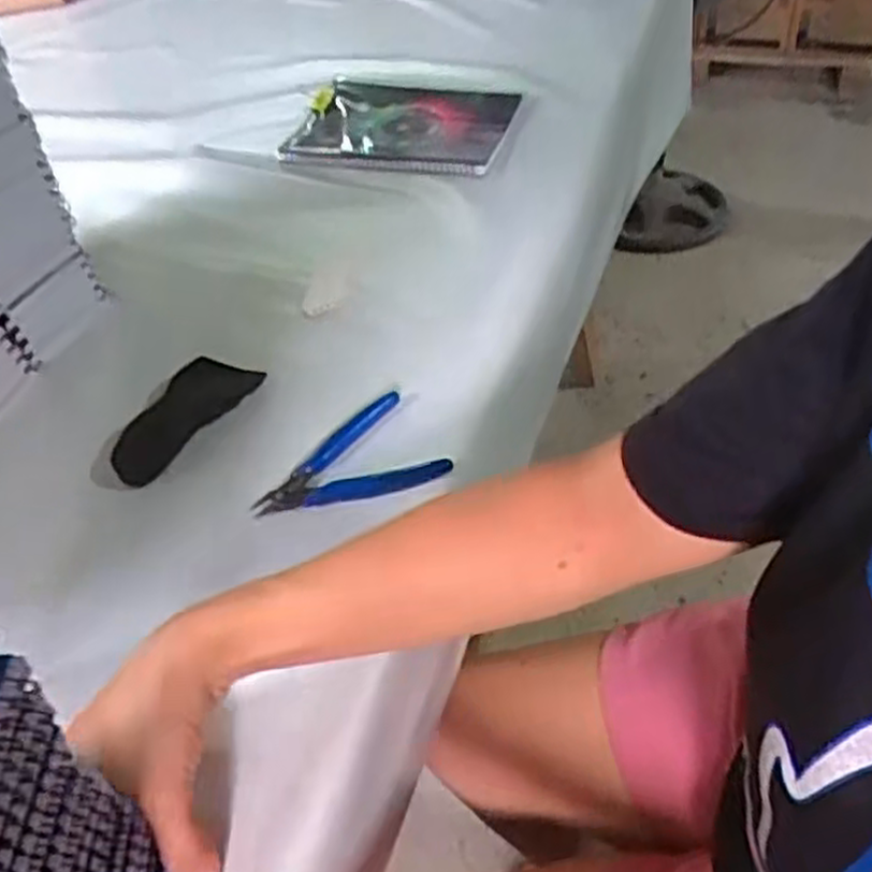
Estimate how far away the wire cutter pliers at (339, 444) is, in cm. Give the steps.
Edges: (252, 509), (400, 398)
Actual size across the view: about 11.9 cm
Size in pixels = sqrt((400 - 252)^2 + (509 - 398)^2) = 185 px
Focal length: about 830 px
Depth = focal length * actual size / size in pixels = 830 * 11.9 / 185 = 53.4 cm
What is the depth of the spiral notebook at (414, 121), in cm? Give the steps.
Edges: (279, 156), (521, 95)
Actual size across the view: about 25.9 cm
Size in pixels = sqrt((521 - 279)^2 + (156 - 95)^2) = 250 px
Depth = focal length * actual size / size in pixels = 830 * 25.9 / 250 = 86.0 cm
